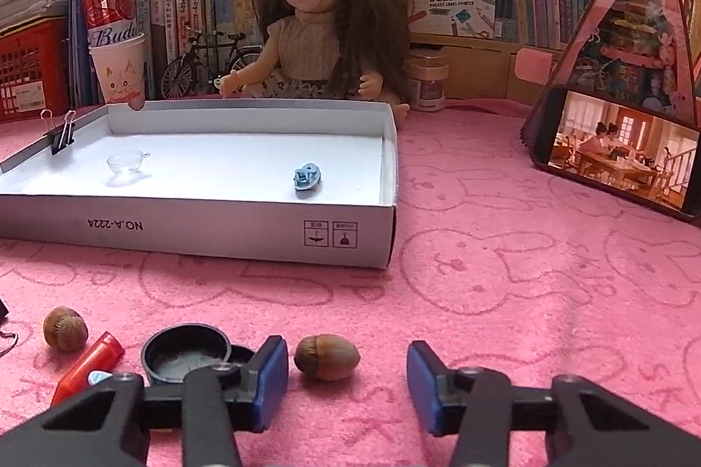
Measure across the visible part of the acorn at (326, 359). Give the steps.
True span ≈ 1.8 cm
Edges: (326, 333), (326, 381)
Span in pixels = 381 − 333 = 48 px
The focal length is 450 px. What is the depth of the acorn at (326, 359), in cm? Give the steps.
Depth = focal length × true span ÷ span in pixels = 450 × 1.8 ÷ 48 = 16.9 cm
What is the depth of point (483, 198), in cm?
31.4
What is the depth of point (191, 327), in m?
0.15
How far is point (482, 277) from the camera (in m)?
0.23
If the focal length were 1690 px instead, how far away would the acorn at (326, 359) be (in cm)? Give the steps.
Depth = focal length × true span ÷ span in pixels = 1690 × 1.8 ÷ 48 = 63.4 cm
